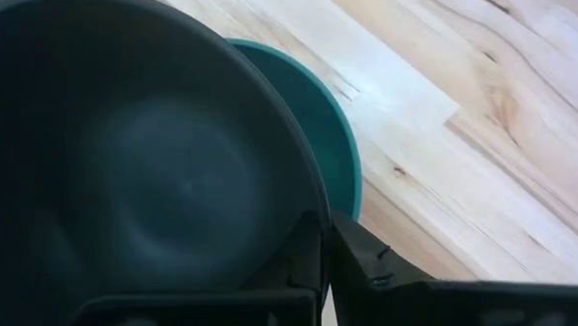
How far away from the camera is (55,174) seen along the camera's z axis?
0.486ft

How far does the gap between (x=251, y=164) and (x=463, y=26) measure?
0.23 metres

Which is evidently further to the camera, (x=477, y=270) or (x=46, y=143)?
(x=477, y=270)

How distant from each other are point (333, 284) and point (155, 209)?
0.10 metres

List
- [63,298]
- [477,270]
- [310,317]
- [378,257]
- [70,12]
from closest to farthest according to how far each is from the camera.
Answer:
[310,317] → [378,257] → [70,12] → [63,298] → [477,270]

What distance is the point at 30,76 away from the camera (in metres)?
0.12

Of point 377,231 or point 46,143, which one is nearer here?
point 46,143

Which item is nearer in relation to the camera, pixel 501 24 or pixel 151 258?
pixel 151 258

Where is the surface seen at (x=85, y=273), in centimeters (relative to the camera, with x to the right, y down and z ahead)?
(-9.6, 5.2, 14.8)

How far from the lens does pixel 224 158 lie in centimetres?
14.7

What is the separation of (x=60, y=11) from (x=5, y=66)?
3.2 centimetres

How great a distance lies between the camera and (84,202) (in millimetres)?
153

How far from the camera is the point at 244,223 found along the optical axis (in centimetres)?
14.7

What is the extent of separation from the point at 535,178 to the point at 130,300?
30.8 cm

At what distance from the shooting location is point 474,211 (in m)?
0.26

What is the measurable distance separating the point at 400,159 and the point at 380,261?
0.22 meters

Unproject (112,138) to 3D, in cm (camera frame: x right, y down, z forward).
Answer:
(-8.4, -1.2, 15.1)

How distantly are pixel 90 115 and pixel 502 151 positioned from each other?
28.9cm

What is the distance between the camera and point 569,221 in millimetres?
250

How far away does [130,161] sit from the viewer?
0.503 ft

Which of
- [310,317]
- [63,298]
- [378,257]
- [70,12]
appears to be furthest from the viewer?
[63,298]

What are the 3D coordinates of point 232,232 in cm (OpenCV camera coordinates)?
(-2.7, 3.3, 14.8)

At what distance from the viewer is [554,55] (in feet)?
0.84
